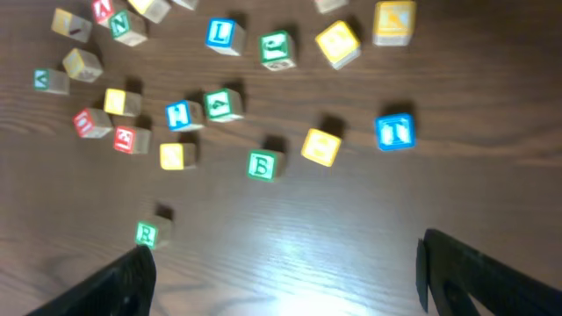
Between the yellow-faced cube near 176,153 and the yellow block near 336,39, the nearer to the camera turns out to be the yellow block.
The yellow cube near 320,146 is approximately 0.034m in width.
